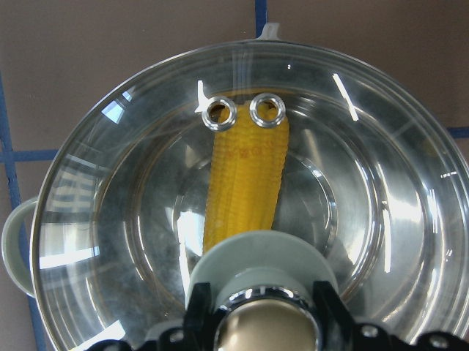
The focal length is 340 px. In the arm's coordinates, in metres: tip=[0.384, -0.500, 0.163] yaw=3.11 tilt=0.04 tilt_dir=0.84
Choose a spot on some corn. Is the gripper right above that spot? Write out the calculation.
Corn: pixel (250, 151)
Going straight down, the gripper lands at: (261, 300)
Offset right in the image ≈ -0.004 m
Offset up in the image ≈ 0.066 m
Image right, in the arm's axes = (cos(yaw), sin(yaw)) = (cos(3.11), sin(3.11)) = (-1.000, 0.032)
Image up, in the arm's axes = (-sin(yaw), cos(yaw)) = (-0.032, -1.000)
Move = offset right × image right + offset up × image up = -0.004 × (-1.000, 0.032) + 0.066 × (-0.032, -1.000) = (0.002, -0.066) m
Target = tip + move = (0.384, -0.500) + (0.002, -0.066) = (0.386, -0.566) m
Distance to move = √(0.002² + (-0.066)²) = 0.066 m
Lined up (within 0.02 m)? 0.066 ≥ 0.02, so no
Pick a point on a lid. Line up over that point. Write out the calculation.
Lid: pixel (374, 186)
Going straight down, the gripper lands at: (261, 300)
Offset right in the image ≈ 0.089 m
Offset up in the image ≈ 0.037 m
Image right, in the arm's axes = (cos(yaw), sin(yaw)) = (cos(3.11), sin(3.11)) = (-1.000, 0.032)
Image up, in the arm's axes = (-sin(yaw), cos(yaw)) = (-0.032, -1.000)
Move = offset right × image right + offset up × image up = 0.089 × (-1.000, 0.032) + 0.037 × (-0.032, -1.000) = (-0.090, -0.034) m
Target = tip + move = (0.384, -0.500) + (-0.090, -0.034) = (0.294, -0.534) m
Distance to move = √((-0.090)² + (-0.034)²) = 0.096 m
Lined up before the move (within 0.02 m)? 0.096 ≥ 0.02, so no
